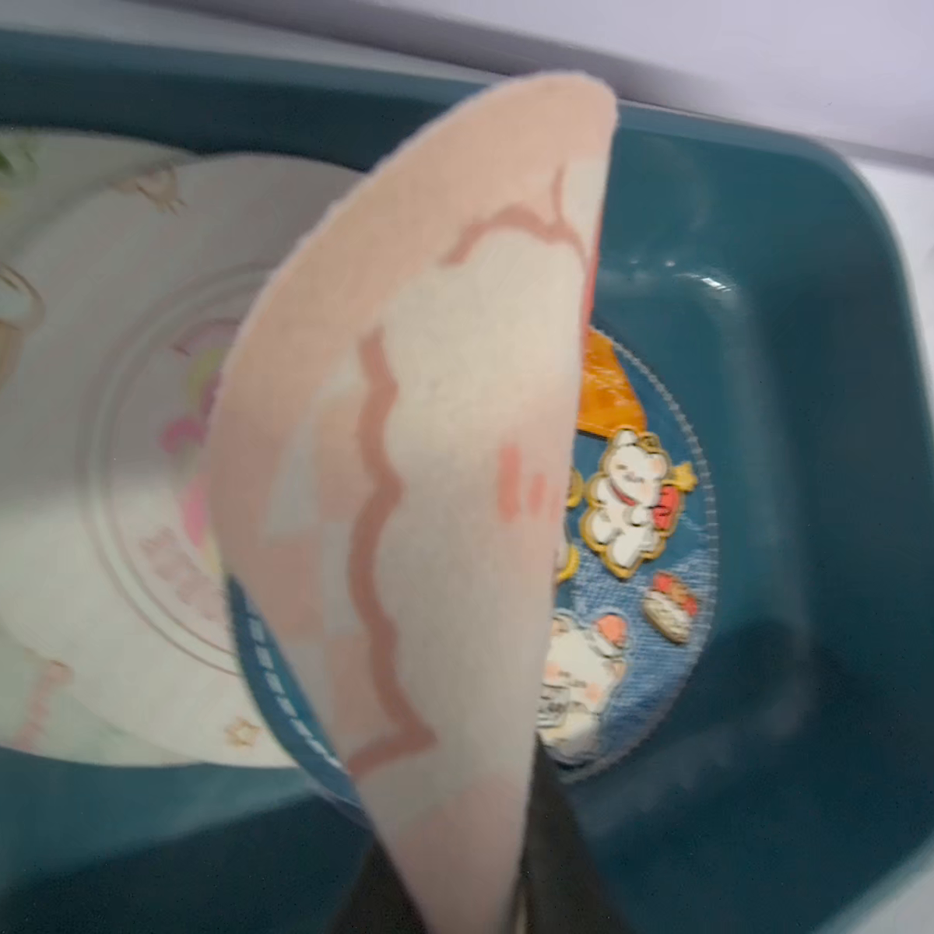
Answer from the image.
Query: Please estimate the fingertips' distance from the rose-print coaster near (85, 391).
Result: Around 12.9 centimeters to the rose-print coaster near (85, 391).
